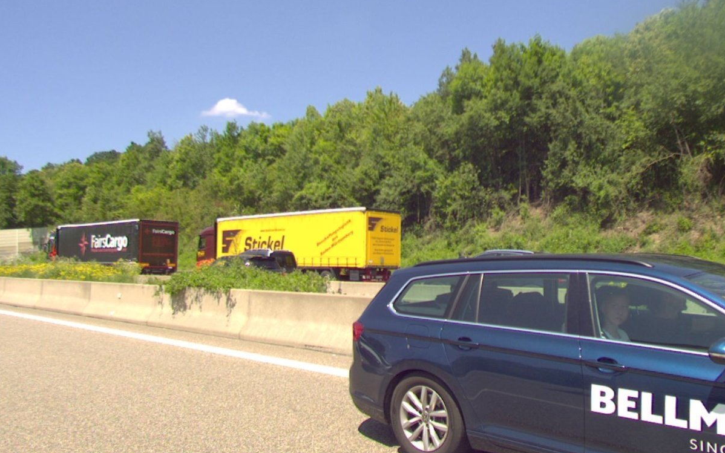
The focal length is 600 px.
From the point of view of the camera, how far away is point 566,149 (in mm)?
37813

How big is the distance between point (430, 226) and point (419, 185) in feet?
11.2

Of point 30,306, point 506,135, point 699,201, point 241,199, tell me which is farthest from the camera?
point 241,199

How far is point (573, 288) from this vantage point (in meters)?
3.53

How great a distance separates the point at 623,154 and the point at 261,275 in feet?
98.1

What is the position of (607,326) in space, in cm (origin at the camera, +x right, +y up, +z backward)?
(180, -71, -427)

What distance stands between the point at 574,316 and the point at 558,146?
35.2 m

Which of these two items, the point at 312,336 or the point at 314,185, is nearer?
the point at 312,336

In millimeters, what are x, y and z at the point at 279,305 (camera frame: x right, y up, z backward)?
(-1370, -1292, -10201)

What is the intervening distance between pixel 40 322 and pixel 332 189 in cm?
3699

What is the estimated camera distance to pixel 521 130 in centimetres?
4024

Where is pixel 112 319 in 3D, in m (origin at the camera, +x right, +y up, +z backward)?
(-5.65, -2.07, -14.27)

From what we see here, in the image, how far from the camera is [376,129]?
163 ft

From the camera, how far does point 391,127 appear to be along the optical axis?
50.8 metres

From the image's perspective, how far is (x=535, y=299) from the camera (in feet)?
13.0

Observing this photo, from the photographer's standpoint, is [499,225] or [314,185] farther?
[314,185]

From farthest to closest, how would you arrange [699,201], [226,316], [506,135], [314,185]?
1. [314,185]
2. [506,135]
3. [699,201]
4. [226,316]

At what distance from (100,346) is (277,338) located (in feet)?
10.3

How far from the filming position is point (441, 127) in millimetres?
45166

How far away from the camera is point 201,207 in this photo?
72.7 metres

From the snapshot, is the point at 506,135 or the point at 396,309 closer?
the point at 396,309

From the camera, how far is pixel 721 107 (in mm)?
30879

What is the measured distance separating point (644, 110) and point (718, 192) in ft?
21.9
